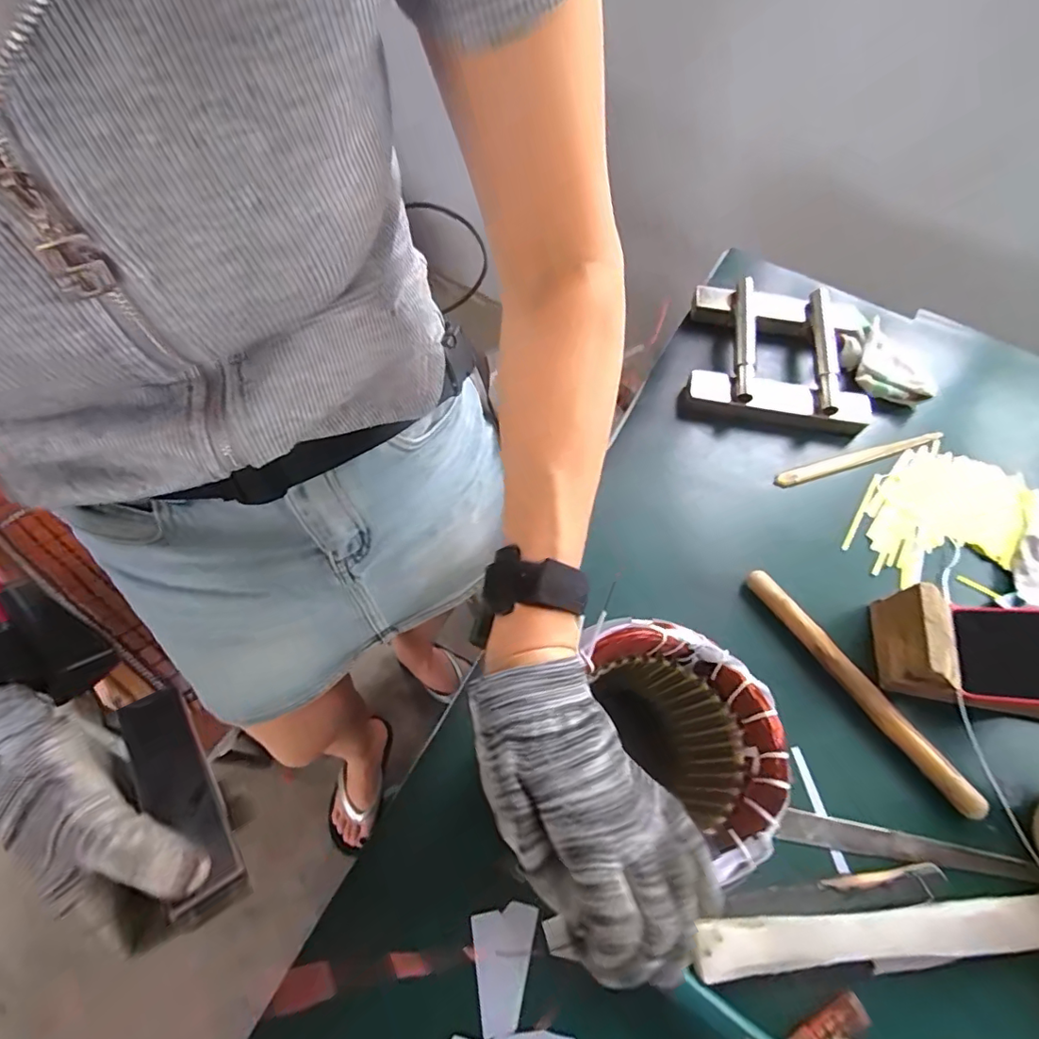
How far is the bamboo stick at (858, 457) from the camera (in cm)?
58.4
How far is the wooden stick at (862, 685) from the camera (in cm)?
47.1
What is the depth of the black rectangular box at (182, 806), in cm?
27.6
